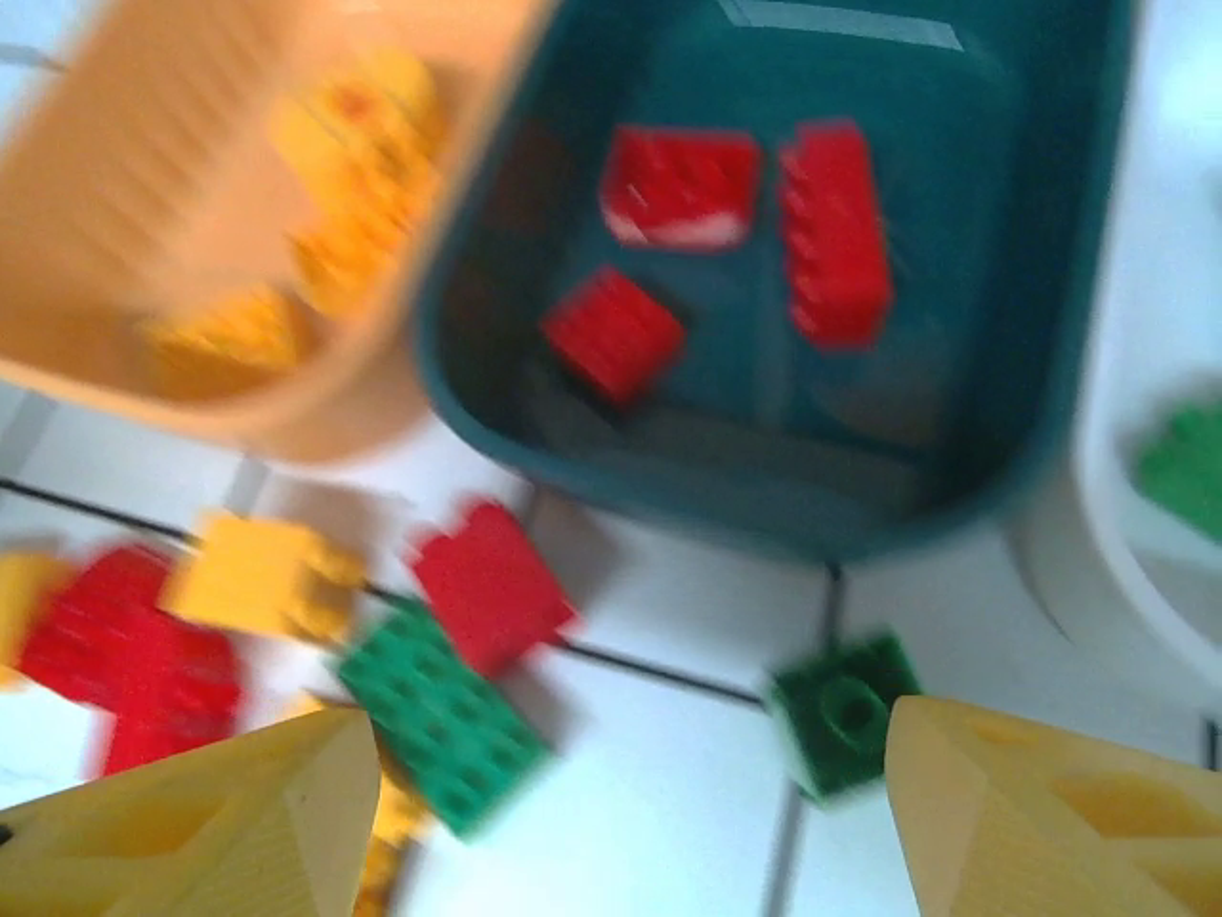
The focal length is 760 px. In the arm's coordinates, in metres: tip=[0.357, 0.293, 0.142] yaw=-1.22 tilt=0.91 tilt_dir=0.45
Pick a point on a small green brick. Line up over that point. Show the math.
Small green brick: at (451, 730)
Going straight down, the gripper lands at: (686, 787)
Offset right in the picture ≈ -0.061 m
Offset up in the picture ≈ 0.014 m
Picture right, in the arm's axes = (cos(yaw), sin(yaw)) = (cos(-1.22), sin(-1.22)) = (0.344, -0.939)
Picture up, in the arm's axes = (-sin(yaw), cos(yaw)) = (0.939, 0.344)
Move = offset right * picture right + offset up * picture up = -0.061 * (0.344, -0.939) + 0.014 * (0.939, 0.344) = (-0.008, 0.062) m
Goal = tip + move = (0.357, 0.293) + (-0.008, 0.062) = (0.349, 0.355) m
Length of the move = sqrt((-0.008)^2 + 0.062^2) = 0.063 m
Lined up before moving (within 0.02 m)? 0.063 >= 0.02, so no
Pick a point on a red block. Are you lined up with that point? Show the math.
Red block: at (493, 593)
Going straight down, the gripper lands at: (686, 787)
Offset right in the picture ≈ -0.048 m
Offset up in the picture ≈ 0.047 m
Picture right, in the arm's axes = (cos(yaw), sin(yaw)) = (cos(-1.22), sin(-1.22)) = (0.344, -0.939)
Picture up, in the arm's axes = (-sin(yaw), cos(yaw)) = (0.939, 0.344)
Move = offset right * picture right + offset up * picture up = -0.048 * (0.344, -0.939) + 0.047 * (0.939, 0.344) = (0.028, 0.061) m
Goal = tip + move = (0.357, 0.293) + (0.028, 0.061) = (0.385, 0.354) m
Length of the move = sqrt(0.028^2 + 0.061^2) = 0.067 m
Lined up (within 0.02 m)? 0.067 >= 0.02, so no
